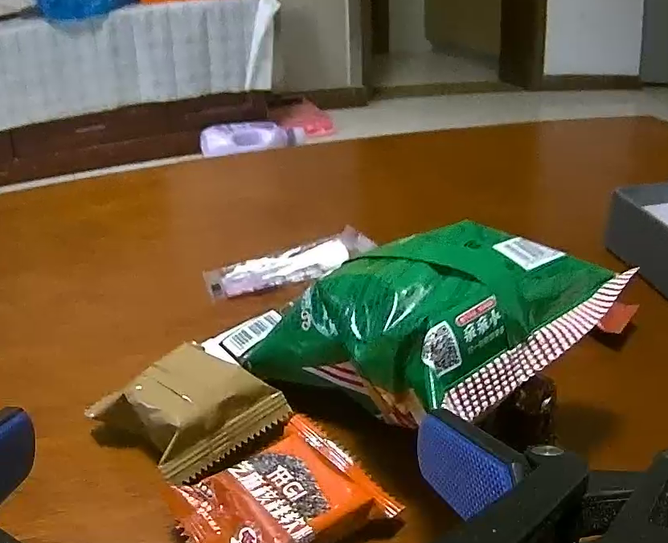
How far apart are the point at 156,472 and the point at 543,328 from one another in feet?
0.503

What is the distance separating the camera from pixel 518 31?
278.2 cm

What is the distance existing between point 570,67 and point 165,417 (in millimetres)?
3171

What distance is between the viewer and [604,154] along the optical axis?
1.903 ft

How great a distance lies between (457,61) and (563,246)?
335.9cm

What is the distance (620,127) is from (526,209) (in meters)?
0.318

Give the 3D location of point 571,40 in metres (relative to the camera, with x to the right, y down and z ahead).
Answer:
(1.264, -1.159, 2.782)

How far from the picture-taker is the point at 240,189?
47.4 centimetres

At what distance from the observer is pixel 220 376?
222 millimetres

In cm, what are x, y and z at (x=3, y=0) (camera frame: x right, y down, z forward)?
(-115.8, -99.8, 178.2)

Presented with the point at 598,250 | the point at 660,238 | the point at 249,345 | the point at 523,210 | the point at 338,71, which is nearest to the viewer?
the point at 249,345

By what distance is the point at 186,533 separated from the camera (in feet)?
0.590

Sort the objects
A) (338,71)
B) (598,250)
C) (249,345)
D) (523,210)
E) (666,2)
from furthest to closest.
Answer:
1. (666,2)
2. (338,71)
3. (523,210)
4. (598,250)
5. (249,345)

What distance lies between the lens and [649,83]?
10.292 ft

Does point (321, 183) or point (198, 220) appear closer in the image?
point (198, 220)

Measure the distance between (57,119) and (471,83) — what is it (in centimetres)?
203.1

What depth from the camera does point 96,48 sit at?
163.0 cm

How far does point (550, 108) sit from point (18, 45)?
220.0cm

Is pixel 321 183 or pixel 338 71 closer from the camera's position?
pixel 321 183

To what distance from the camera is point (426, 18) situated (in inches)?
146.46

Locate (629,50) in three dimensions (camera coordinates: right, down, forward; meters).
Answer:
(1.720, -1.213, 2.960)

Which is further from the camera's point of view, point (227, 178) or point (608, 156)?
point (608, 156)

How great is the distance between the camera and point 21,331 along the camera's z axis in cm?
29.1
